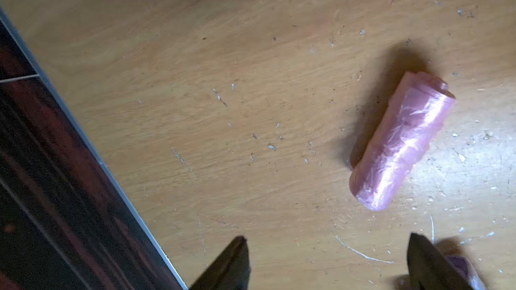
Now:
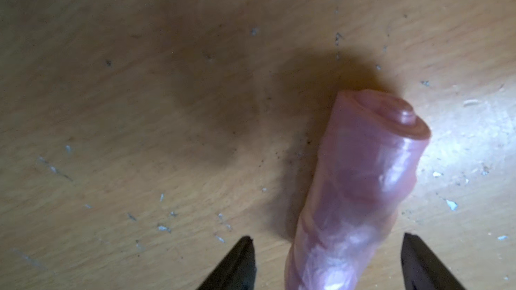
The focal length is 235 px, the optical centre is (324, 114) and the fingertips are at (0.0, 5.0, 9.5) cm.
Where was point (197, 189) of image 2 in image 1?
[301, 123]
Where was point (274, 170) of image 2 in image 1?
[352, 117]
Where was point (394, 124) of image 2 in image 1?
[438, 88]
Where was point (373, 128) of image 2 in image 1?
[426, 88]
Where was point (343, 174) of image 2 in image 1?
[405, 112]
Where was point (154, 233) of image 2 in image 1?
[264, 149]
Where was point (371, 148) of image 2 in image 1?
[424, 98]
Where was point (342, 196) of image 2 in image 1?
[403, 124]
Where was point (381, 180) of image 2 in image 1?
[427, 116]
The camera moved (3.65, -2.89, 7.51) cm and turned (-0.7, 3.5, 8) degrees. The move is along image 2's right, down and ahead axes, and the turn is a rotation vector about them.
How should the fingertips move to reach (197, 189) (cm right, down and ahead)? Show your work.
In image 1: (301, 123)
Lens distortion: small
Without the rotation = (301, 123) rotated by (0.7, -3.5, -8) degrees = (288, 124)
Parallax in x = 288 - 197 = 91 px
Pixels from centre = 288 - 324 = -36 px
Depth = (focal length × move right - pixels from centre × move ahead) / parallax = (235 × 3.65 - (-36) × 7.51) / 91 = (857.75 - (-270.36)) / 91 = 1128.11 / 91 = 12.4 cm
Right of the camera ≈ -6.7 cm
Down from the camera ≈ 3.7 cm
From the fingertips = (right, down, depth) - fingertips = (-6.7, 3.7, 12.4) - (0.0, 5.0, 9.5) = (-6.7, -1.3, 2.9) cm
Would closing now pinch that exact spot? no
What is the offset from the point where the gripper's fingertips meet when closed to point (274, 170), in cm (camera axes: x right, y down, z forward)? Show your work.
In image 1: (352, 117)
Lens distortion: small
Without the rotation = (352, 117) rotated by (0.7, -3.5, -8) degrees = (338, 111)
Parallax in x = 338 - 274 = 64 px
Pixels from centre = 338 - 324 = 14 px
Depth = (focal length × move right - pixels from centre × move ahead) / parallax = (235 × 3.65 - 14 × 7.51) / 64 = (857.75 - 105.14) / 64 = 752.61 / 64 = 11.8 cm
Right of the camera = (x - centre x) × depth / focal length = (274 - 324) × 11.8 / 235 = -2.5 cm
Down from the camera = (y - centre y) × depth / focal length = (170 - 114) × 11.8 / 235 = 2.8 cm
From the fingertips = (right, down, depth) - fingertips = (-2.5, 2.8, 11.8) - (0.0, 5.0, 9.5) = (-2.5, -2.2, 2.3) cm
Would closing now pinch that exact spot? no
